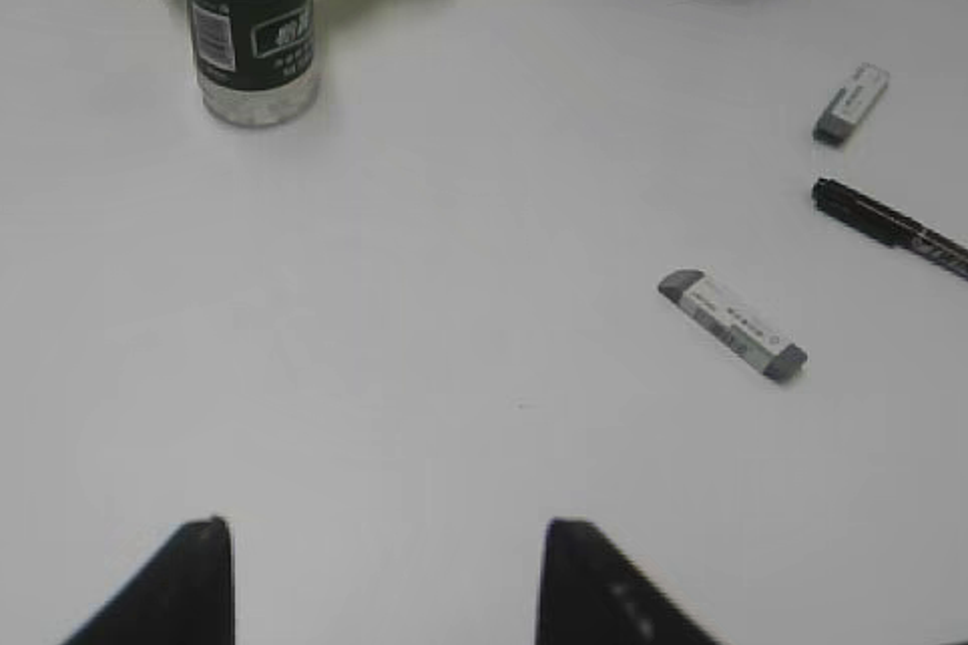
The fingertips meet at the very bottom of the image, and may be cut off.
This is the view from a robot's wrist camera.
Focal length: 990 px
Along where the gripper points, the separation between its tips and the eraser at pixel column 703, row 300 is 29.5 cm.
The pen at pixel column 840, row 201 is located 40.6 cm from the end effector's fingertips.
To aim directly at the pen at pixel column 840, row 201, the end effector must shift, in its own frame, down.
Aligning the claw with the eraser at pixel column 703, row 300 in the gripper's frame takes 13.9 cm to the right and 6.3 cm down.
